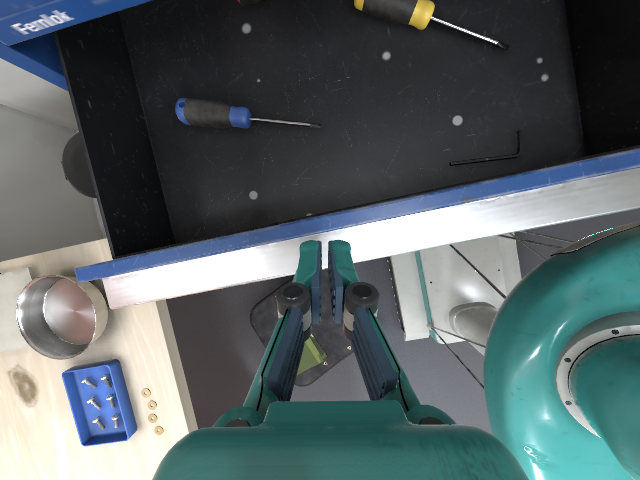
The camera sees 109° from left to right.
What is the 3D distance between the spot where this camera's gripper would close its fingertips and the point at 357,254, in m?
0.08

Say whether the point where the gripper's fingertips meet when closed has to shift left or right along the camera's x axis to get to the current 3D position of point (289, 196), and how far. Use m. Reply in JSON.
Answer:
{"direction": "left", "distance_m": 0.049}

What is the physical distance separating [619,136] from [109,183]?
1.987ft

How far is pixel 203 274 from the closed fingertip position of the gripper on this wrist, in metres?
0.15

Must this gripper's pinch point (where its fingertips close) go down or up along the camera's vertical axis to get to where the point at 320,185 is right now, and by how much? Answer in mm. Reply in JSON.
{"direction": "up", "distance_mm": 98}

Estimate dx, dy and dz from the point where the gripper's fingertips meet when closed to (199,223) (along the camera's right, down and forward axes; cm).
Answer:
(-19.0, -4.3, 22.1)

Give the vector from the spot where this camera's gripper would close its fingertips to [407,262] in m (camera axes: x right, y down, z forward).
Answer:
(0.367, 0.078, 0.837)

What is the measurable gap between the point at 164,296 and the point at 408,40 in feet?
1.44

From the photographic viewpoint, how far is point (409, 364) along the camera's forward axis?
1.16 m

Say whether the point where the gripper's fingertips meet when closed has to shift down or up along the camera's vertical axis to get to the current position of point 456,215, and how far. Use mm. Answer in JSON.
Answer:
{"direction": "up", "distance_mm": 39}

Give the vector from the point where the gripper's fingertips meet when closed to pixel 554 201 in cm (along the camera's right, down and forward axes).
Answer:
(19.8, -5.1, 6.2)

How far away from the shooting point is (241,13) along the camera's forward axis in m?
0.33

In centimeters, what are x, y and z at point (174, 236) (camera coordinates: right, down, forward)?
(-22.8, -0.5, 36.1)

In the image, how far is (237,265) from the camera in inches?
8.75

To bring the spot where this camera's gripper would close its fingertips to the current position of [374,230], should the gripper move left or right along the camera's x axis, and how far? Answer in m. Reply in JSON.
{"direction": "right", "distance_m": 0.047}

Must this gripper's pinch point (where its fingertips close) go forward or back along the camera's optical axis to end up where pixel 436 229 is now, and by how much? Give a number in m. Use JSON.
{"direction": "forward", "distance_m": 0.071}

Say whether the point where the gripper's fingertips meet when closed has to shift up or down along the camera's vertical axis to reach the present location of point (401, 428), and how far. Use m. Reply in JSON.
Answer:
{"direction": "down", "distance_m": 0.022}

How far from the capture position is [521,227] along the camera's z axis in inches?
7.91

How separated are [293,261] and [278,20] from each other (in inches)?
13.80

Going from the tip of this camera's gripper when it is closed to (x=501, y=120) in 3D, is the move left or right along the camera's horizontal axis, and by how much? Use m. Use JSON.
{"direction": "right", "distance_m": 0.245}
